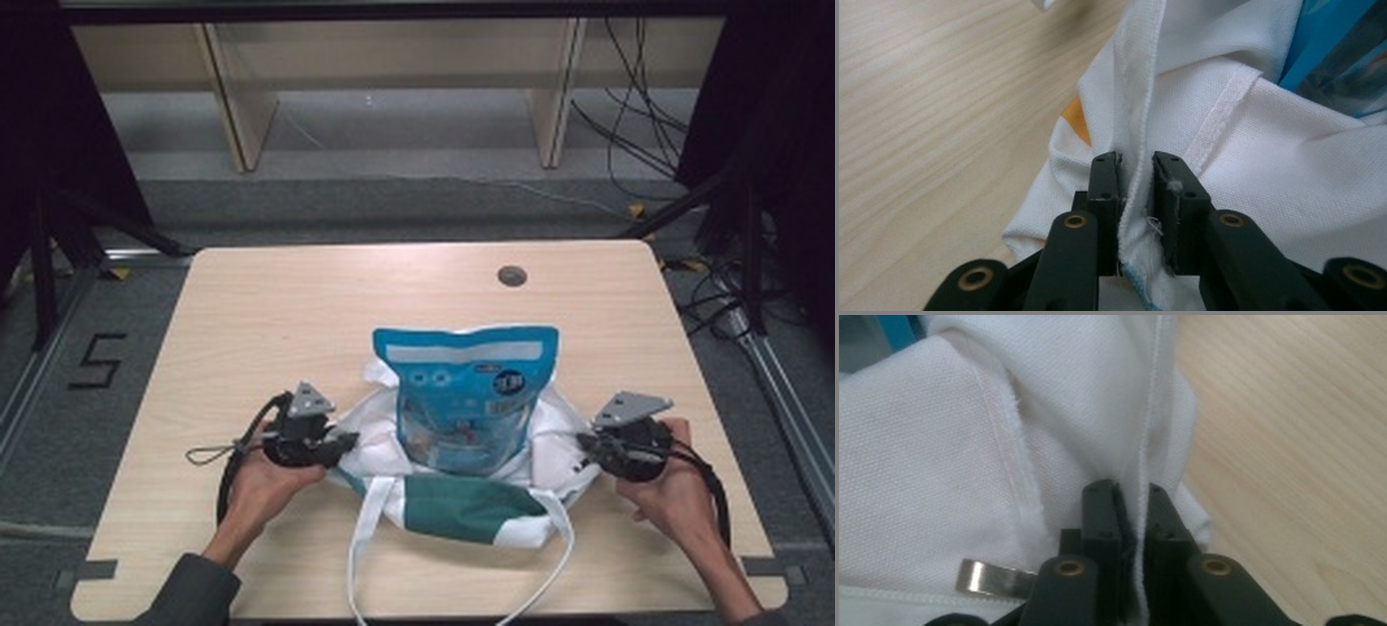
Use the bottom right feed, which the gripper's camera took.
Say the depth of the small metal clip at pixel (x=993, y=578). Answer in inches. 3.6 inches.
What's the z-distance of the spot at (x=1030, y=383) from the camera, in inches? 3.6 inches.
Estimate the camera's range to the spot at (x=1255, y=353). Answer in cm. 19.3 centimetres.
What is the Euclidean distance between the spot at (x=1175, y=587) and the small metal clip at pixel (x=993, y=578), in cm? 4.7 centimetres.
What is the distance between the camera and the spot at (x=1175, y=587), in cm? 7.7 centimetres.
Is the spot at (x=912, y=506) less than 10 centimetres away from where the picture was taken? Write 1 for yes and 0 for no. 1
